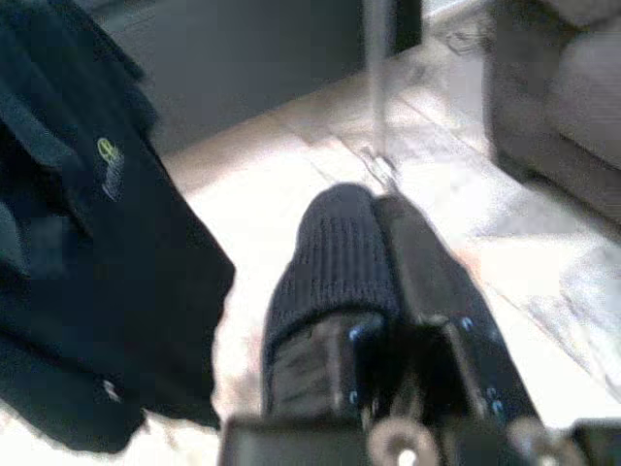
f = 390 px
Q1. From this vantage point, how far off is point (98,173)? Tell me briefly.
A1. From the lens, point (98,173) is about 35.3 cm away.

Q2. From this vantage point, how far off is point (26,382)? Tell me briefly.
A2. From the lens, point (26,382) is about 29.3 cm away.

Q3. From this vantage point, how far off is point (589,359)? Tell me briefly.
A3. From the lens, point (589,359) is about 69.6 cm away.

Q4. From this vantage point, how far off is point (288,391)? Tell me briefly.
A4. From the lens, point (288,391) is about 7.3 cm away.

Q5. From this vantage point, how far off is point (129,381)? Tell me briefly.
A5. From the lens, point (129,381) is about 38.6 cm away.

